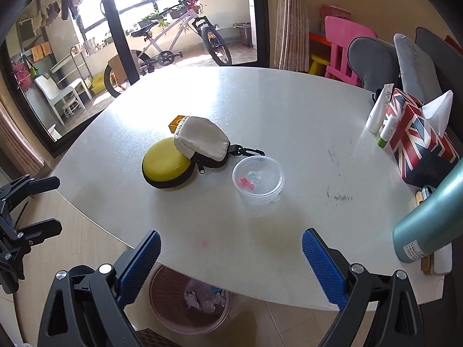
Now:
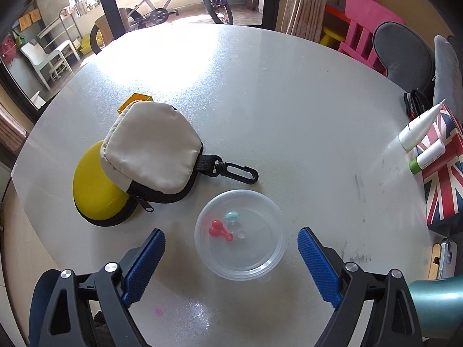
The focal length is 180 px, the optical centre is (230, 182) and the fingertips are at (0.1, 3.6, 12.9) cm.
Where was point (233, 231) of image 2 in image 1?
[253, 181]
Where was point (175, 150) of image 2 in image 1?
[215, 141]
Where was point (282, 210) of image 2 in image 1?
[281, 165]
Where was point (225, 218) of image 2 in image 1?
[248, 175]
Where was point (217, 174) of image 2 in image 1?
[240, 154]
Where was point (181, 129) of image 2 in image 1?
[217, 131]
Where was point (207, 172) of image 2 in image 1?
[234, 153]
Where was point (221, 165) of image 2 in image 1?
[242, 149]
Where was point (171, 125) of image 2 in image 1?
[211, 129]
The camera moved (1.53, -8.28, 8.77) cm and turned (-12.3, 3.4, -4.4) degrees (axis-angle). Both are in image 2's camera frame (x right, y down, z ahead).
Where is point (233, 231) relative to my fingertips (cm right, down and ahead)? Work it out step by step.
In image 1: (253, 181)
Lens distortion: small
Without the rotation = (253, 181) rotated by (12.3, -3.4, 4.4) degrees = (244, 143)
Shift in y = 143 - 231 = -88 px
Pixels from centre = 143 - 182 = -39 px
Depth = (focal length * move down - pixels from centre * move ahead) / shift = (180 * (-8.28) - (-39) * 8.77) / (-88) = (-1490.4 - (-342.03)) / (-88) = -1148.37 / (-88) = 13.0 cm
Right of the camera = (x - centre x) * depth / focal length = (233 - 230) * 13.0 / 180 = 0.2 cm
Down from the camera = (y - centre y) * depth / focal length = (231 - 182) * 13.0 / 180 = 3.5 cm
Offset = (right, down, depth) - fingertips = (0.2, 3.5, 13.0) - (0.1, 3.6, 12.9) = (0.1, -0.1, 0.1) cm
Would closing now pinch that exact spot? yes
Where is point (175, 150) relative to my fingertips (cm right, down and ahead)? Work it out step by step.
In image 1: (215, 141)
Lens distortion: small
Without the rotation = (215, 141) rotated by (12.3, -3.4, 4.4) degrees = (208, 96)
Shift in y = 96 - 150 = -54 px
Pixels from centre = 96 - 182 = -86 px
Depth = (focal length * move down - pixels from centre * move ahead) / shift = (180 * (-8.28) - (-86) * 8.77) / (-54) = (-1490.4 - (-754.22)) / (-54) = -736.18 / (-54) = 13.6 cm
Right of the camera ≈ -4.3 cm
Down from the camera ≈ -2.6 cm
Offset = (right, down, depth) - fingertips = (-4.3, -2.6, 13.6) - (0.1, 3.6, 12.9) = (-4.4, -6.2, 0.7) cm
Would closing now pinch that exact spot? no
